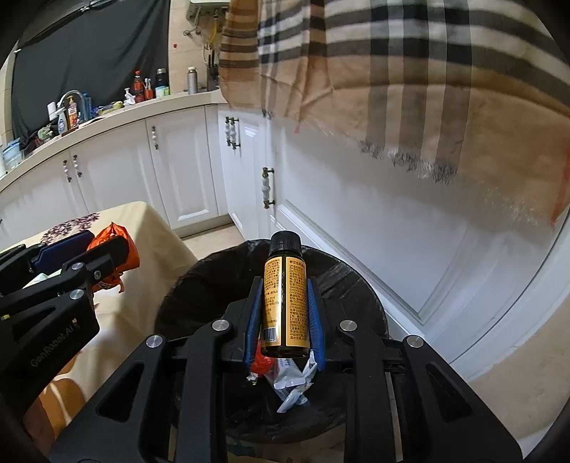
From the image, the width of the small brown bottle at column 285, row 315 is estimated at 2.1cm.
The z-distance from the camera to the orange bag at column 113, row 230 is 12.7cm.
